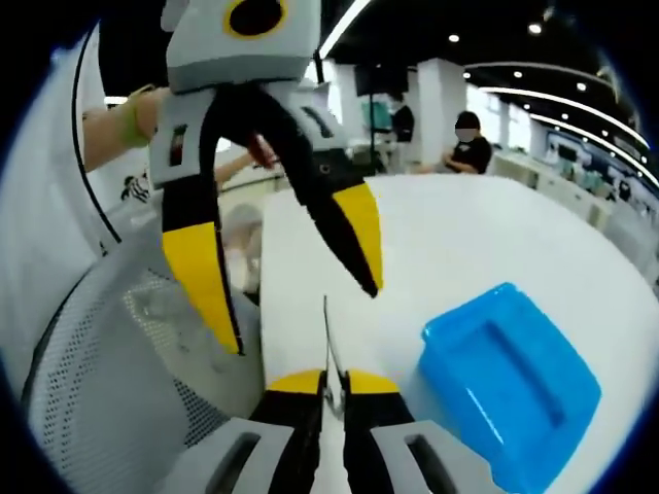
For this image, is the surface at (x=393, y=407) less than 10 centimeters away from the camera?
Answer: yep
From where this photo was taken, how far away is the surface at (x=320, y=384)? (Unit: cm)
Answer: 8.7
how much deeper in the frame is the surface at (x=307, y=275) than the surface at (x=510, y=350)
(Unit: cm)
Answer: 13.9
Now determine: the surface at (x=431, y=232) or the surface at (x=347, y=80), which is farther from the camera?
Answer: surface at (x=347, y=80)
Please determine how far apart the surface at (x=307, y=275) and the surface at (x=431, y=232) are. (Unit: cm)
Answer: 23.3
